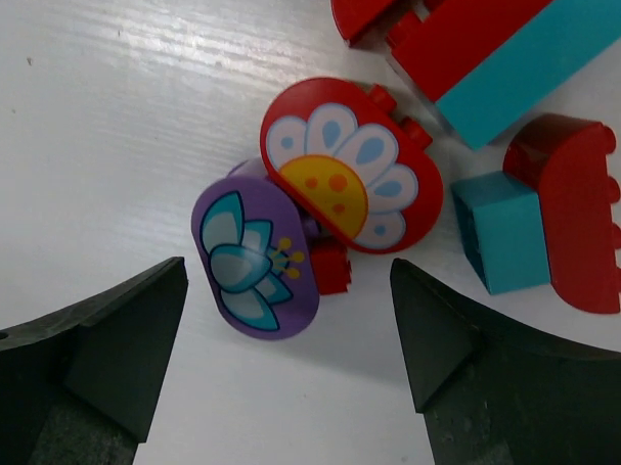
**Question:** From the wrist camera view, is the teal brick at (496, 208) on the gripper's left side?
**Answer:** No.

